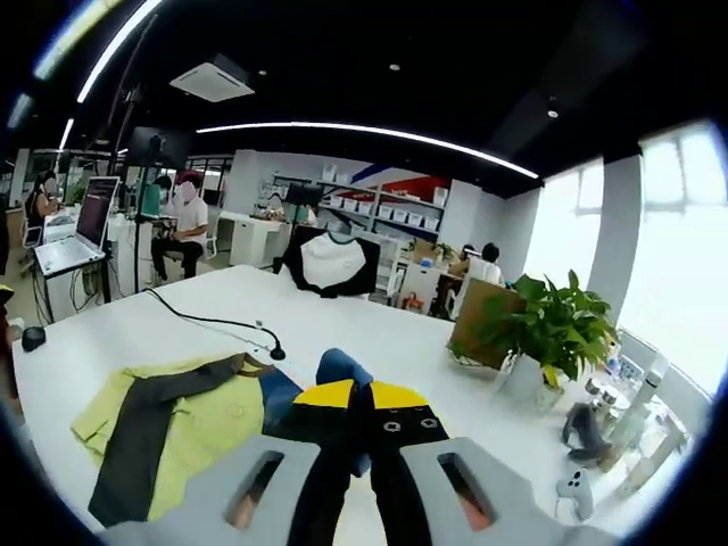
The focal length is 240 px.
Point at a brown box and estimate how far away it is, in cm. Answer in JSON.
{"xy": [466, 332], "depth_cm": 72.1}
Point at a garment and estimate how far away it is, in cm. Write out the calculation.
Position in the image: (330, 261)
Endpoints: (285, 254), (375, 276)
Apparent size = sqrt((375 - 285)**2 + (276 - 254)**2) = 93 px
Real size ~ 45.8 cm
Distance = focal length * real size / apparent size = 240 * 45.8 / 93 = 118.2 cm
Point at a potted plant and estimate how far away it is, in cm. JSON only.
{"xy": [560, 336], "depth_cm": 39.2}
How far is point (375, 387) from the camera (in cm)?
10.0
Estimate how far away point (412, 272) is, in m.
2.777
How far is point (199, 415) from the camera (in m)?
0.264
